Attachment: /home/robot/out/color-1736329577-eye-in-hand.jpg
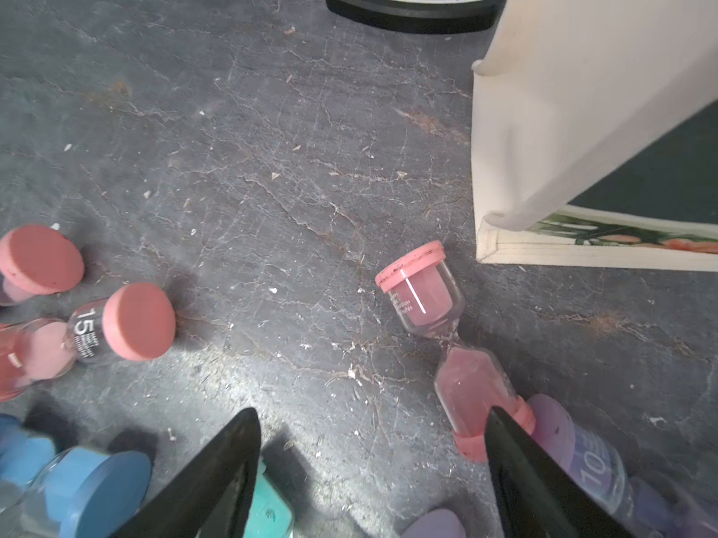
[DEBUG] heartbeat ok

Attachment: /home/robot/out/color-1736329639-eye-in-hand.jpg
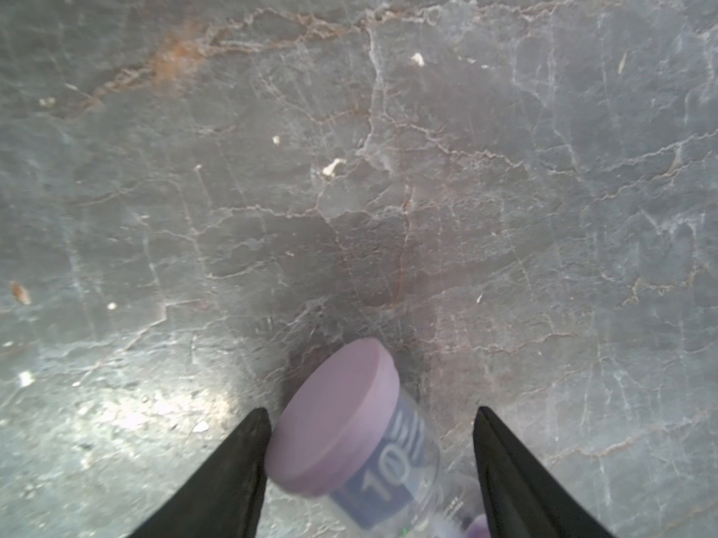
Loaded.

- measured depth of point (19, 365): 9.7 centimeters.
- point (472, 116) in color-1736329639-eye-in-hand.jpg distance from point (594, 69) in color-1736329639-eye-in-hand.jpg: 5.6 centimeters.
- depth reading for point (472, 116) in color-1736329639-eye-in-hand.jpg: 10.7 centimeters.
